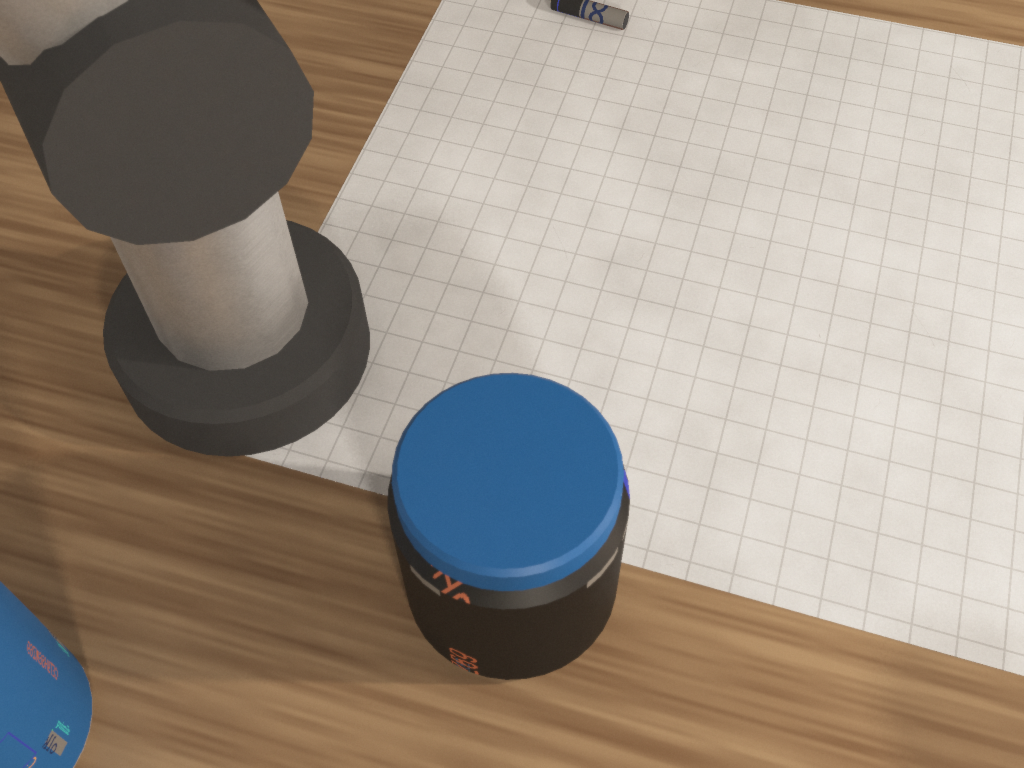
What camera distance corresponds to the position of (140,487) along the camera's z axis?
0.480 metres

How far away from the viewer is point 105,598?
1.484 feet

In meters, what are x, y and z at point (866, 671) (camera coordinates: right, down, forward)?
(0.136, 0.110, 0.431)

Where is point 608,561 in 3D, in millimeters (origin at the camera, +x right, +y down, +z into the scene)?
(32, 59, 375)

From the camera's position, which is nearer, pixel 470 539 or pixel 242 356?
pixel 470 539

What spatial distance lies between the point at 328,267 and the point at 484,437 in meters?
0.156

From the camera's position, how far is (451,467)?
0.372 m

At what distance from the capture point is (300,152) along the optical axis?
376mm

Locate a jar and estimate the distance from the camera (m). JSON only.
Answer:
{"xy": [509, 523], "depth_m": 0.361}

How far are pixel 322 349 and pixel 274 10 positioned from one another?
10.65 inches

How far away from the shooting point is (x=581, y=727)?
0.421 meters

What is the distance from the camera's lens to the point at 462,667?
42.7cm

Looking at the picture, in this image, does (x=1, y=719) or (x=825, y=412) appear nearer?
(x=1, y=719)

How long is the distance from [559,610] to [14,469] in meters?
0.257

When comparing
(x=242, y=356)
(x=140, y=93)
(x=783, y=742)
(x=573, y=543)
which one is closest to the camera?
(x=140, y=93)

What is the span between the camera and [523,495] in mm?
366

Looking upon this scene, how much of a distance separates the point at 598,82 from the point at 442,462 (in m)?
0.311

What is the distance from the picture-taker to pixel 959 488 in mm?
473
